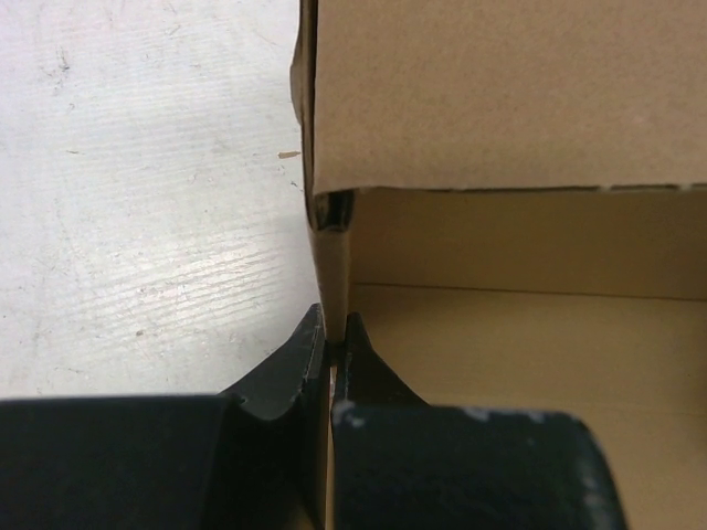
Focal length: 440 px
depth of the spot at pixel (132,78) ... 0.23 m.
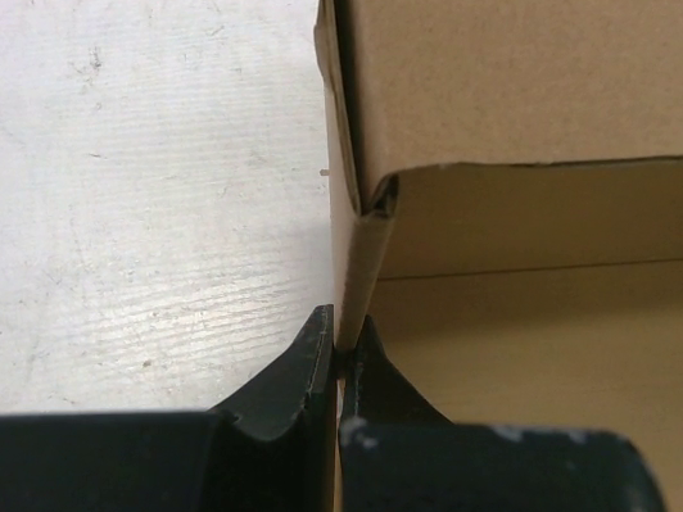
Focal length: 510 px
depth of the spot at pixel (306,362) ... 0.10 m.
